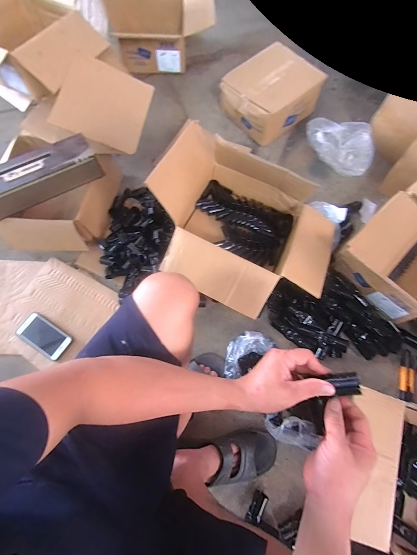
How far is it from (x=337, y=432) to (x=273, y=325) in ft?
1.448

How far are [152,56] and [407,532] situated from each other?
6.038 ft

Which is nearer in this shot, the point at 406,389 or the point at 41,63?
the point at 406,389

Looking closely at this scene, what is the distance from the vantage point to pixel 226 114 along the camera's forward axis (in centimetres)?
105.5

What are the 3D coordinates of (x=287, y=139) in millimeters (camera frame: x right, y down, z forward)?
(335, -587, 1038)

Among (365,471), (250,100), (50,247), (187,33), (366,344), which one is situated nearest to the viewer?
(365,471)

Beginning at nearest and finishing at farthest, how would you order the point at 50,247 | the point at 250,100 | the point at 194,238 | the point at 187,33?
1. the point at 194,238
2. the point at 50,247
3. the point at 250,100
4. the point at 187,33

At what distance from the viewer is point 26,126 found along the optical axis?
0.851 metres

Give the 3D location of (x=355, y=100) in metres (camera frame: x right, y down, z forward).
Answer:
(0.724, -0.876, 1.207)

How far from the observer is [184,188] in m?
0.663

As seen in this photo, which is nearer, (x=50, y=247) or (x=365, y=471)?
(x=365, y=471)

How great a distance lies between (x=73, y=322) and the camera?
771 mm

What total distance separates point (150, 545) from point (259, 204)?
837mm

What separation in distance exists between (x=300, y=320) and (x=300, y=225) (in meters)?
0.289

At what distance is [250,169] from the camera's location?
69.1 cm

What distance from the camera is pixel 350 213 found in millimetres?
918

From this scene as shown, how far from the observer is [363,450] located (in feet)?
1.067

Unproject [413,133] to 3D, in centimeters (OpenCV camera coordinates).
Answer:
(73.0, -51.2, 87.0)

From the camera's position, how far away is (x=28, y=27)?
41.07 inches

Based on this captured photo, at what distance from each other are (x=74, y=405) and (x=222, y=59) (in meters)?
1.564

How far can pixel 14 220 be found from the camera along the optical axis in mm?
772

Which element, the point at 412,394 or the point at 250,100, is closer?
the point at 412,394

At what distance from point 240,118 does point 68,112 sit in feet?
2.091
